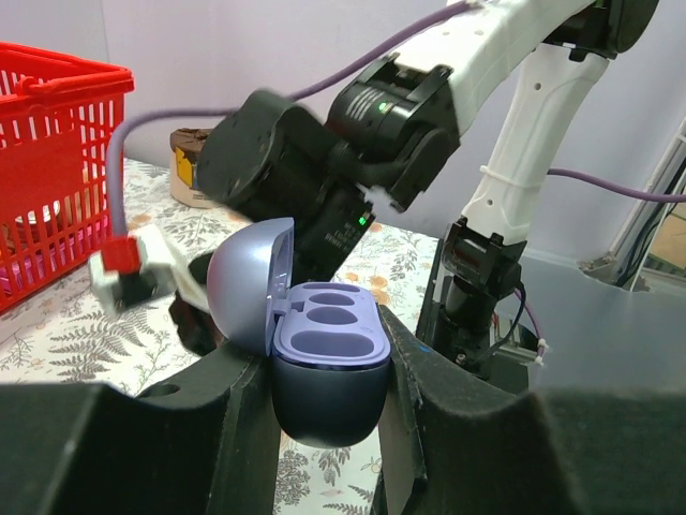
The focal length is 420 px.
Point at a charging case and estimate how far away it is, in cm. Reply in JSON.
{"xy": [319, 332], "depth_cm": 9.9}
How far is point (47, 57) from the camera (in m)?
0.54
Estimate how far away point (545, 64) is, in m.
0.37
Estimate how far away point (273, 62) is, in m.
0.76
